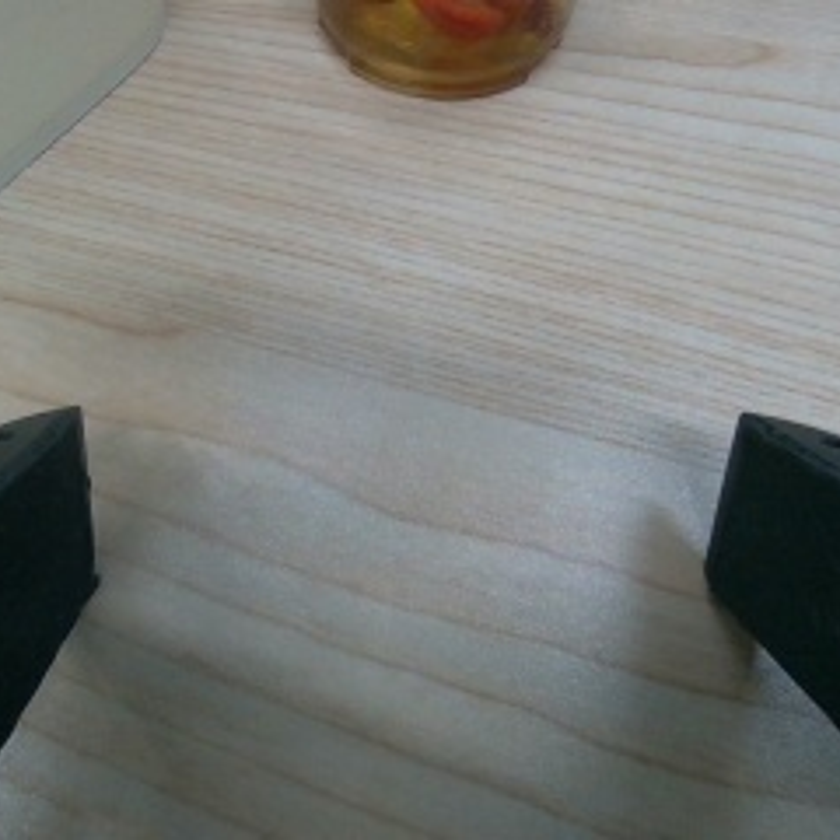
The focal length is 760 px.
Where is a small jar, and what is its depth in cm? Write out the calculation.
Pixel: (442, 36)
Opposite edges: (337, 50), (547, 50)
Apparent size = 547 − 337 = 210 px
True size ≈ 3.9 cm
Depth = focal length × true size / apparent size = 760 × 3.9 / 210 = 14.1 cm
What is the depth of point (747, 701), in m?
0.093
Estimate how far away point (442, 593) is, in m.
0.100
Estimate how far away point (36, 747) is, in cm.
9.2
